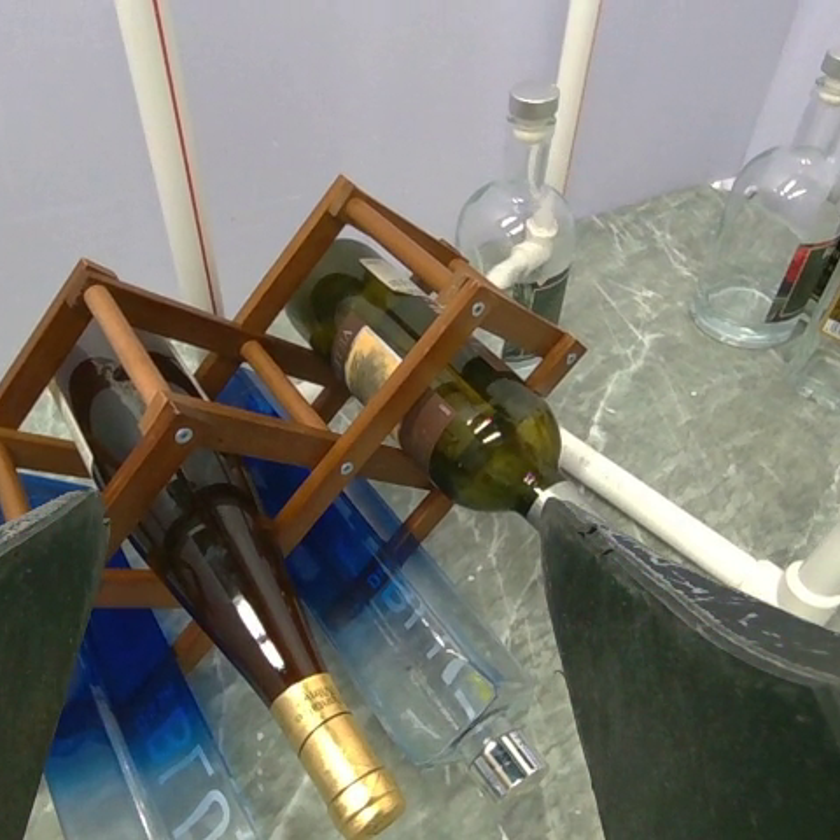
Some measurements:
**To have a horizontal scan of the image reach the wine bottle @ (207, 546) only after the gold cap @ (350, 777), should it begin at the right or left edge? Return JSON.**
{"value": "right"}

**Suppose the wine bottle @ (207, 546) is pushed on its right side, camera view. Does it slide toward the gold cap @ (350, 777)? Return JSON.**
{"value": "no"}

